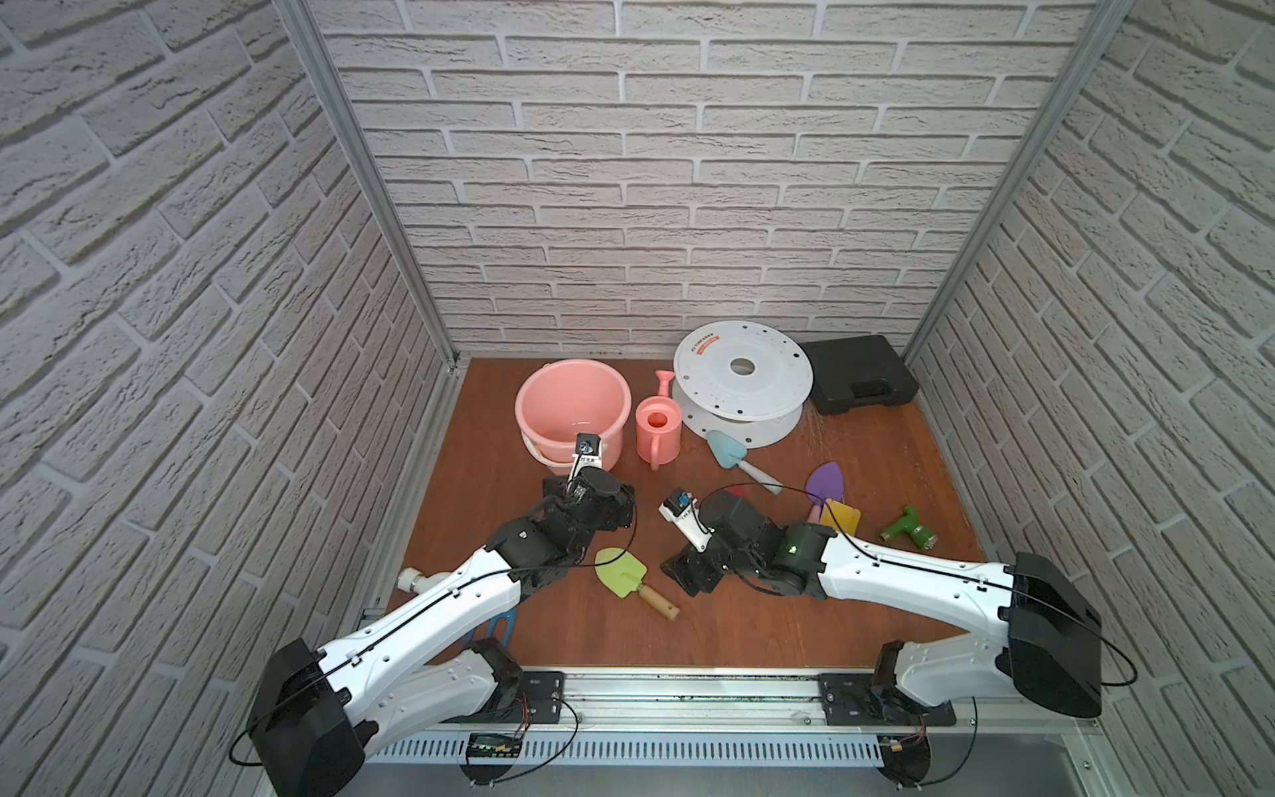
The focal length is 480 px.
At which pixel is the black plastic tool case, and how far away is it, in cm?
(850, 372), 108.1 cm
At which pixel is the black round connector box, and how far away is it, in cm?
(904, 758), 73.3 cm
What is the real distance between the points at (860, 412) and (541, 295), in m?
0.79
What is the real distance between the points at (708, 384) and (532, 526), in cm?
56.6
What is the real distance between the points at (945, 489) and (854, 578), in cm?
61.3
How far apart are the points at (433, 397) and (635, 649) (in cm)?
77.2
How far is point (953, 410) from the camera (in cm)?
109.0
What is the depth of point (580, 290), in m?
1.11
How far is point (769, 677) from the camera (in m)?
0.79
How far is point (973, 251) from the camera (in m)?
1.00
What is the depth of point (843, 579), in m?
0.53
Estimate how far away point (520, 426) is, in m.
0.87
